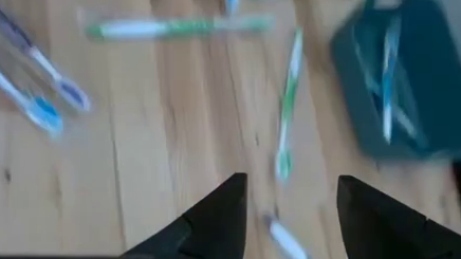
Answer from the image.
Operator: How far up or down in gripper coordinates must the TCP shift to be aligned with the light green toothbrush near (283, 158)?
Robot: The gripper's vertical error to the light green toothbrush near (283, 158), expressed in its own frame, is 4 inches down.
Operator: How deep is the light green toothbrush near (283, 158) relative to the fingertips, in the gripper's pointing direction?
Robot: To be level with the light green toothbrush near (283, 158), the gripper must still advance 9 inches.
